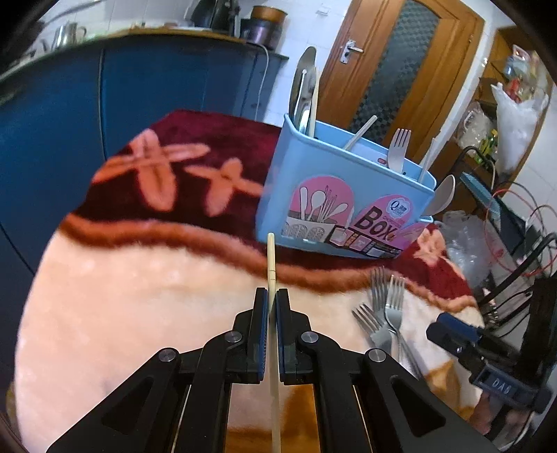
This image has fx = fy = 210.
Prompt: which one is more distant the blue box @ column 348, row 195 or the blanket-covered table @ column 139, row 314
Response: I think the blue box.

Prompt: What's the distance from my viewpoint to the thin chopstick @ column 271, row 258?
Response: Roughly 139mm from the viewpoint.

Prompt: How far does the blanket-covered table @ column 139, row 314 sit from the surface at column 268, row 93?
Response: Roughly 1548mm in a straight line.

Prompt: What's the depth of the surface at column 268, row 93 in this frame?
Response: Looks like 1251mm.

